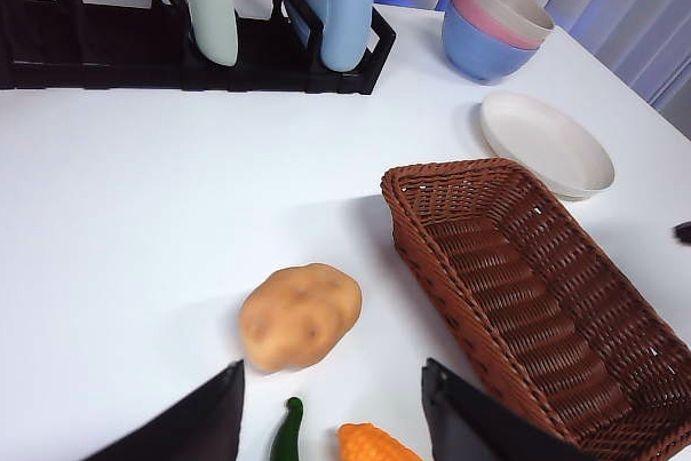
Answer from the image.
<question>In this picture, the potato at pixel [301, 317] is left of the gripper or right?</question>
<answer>Left</answer>
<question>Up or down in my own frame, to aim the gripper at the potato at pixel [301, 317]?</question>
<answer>Down</answer>
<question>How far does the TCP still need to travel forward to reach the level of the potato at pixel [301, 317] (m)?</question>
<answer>0.185 meters</answer>
